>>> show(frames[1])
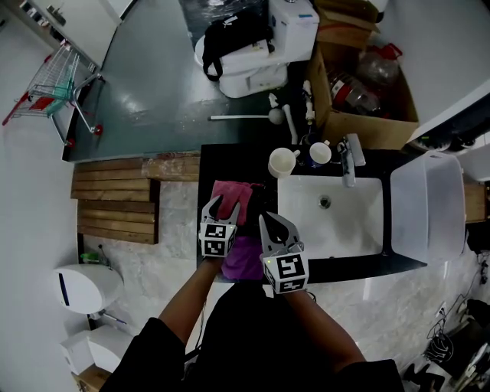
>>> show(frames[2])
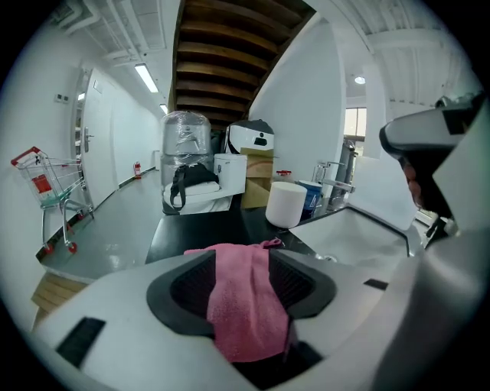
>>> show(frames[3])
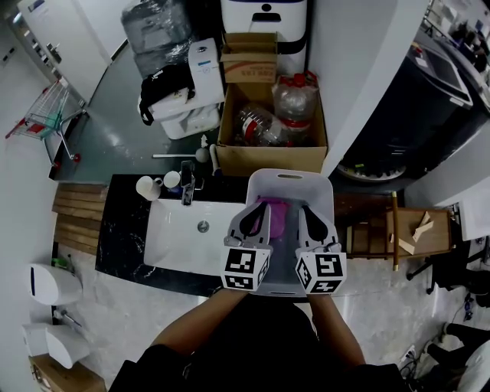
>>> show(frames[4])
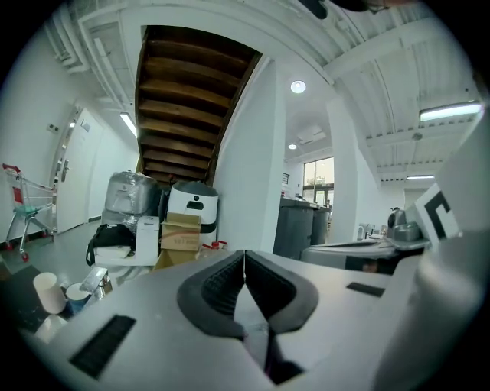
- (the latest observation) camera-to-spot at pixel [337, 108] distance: 96.4 cm
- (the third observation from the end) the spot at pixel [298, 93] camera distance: 97.6 cm
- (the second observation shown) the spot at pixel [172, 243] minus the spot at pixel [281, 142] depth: -118.2 cm
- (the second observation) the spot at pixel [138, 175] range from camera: 239.7 cm
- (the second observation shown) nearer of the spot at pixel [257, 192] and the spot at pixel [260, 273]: the spot at pixel [260, 273]
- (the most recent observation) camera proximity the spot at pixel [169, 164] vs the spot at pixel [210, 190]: the spot at pixel [210, 190]
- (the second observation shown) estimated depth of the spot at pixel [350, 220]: 33.3 cm
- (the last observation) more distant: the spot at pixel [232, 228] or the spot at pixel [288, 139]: the spot at pixel [288, 139]
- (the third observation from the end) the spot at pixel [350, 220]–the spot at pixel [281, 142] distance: 128.7 cm
